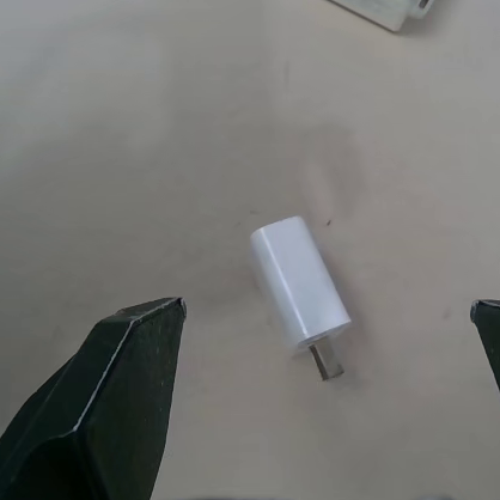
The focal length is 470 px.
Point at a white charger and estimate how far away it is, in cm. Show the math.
Position in the image: (298, 284)
Opposite edges: (270, 224), (341, 373)
Size in the image = √((341 - 270)² + (373 - 224)²) = 165 px
Physical size ≈ 6.3 cm
Distance from the camera = focal length × physical size / size in the image = 470 × 6.3 / 165 = 17.9 cm
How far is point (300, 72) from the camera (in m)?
0.244
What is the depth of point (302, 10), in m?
0.259
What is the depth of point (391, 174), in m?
0.231
